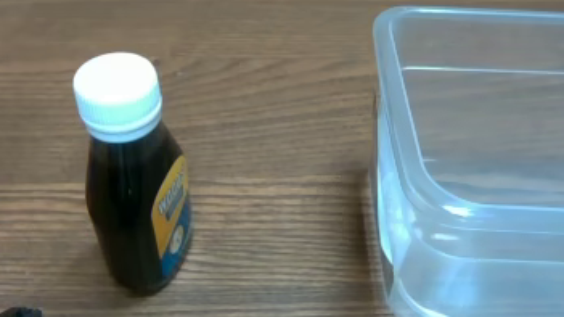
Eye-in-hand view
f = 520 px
Prompt: Which one is closer to the lens, point column 363, row 105 or point column 285, row 240, in this image?
Response: Point column 285, row 240.

Prompt: Now find how far point column 363, row 105 is from point column 426, row 295.
Response: About 17 centimeters.

Prompt: What is the depth value of point column 328, row 238?
Response: About 28 centimeters.

Prompt: How far does the camera sit from point column 341, row 309?
Response: About 25 centimeters.

Prompt: How far away from the viewer does point column 484, row 209 sit?
Response: About 17 centimeters.

Prompt: At what distance from the camera does point column 161, row 50 appear?
Response: About 39 centimeters.

Prompt: I'm wondering how far point column 161, row 50 is from point column 328, row 238.
Response: About 21 centimeters.

Prompt: Tell me the distance between the camera and point column 426, row 295.
Response: About 21 centimeters.

